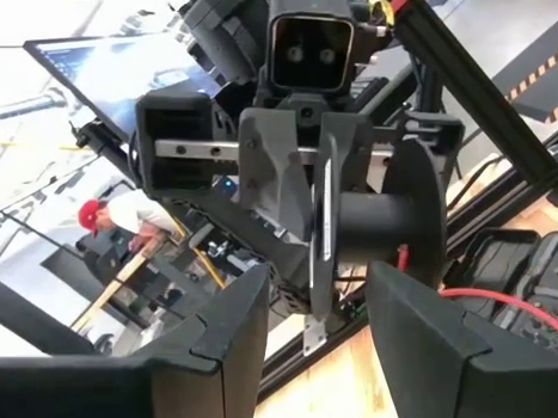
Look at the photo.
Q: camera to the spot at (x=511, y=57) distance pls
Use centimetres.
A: That's 260.8 centimetres.
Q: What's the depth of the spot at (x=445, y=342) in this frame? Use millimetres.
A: Maybe 64 millimetres.
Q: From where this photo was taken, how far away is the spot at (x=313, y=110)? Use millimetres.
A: Its depth is about 212 millimetres.
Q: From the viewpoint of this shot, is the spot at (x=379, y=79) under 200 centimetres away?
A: Yes.
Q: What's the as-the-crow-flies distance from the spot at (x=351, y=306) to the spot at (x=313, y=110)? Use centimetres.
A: I get 47.6 centimetres.
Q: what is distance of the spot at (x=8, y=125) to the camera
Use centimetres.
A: 384.7 centimetres.
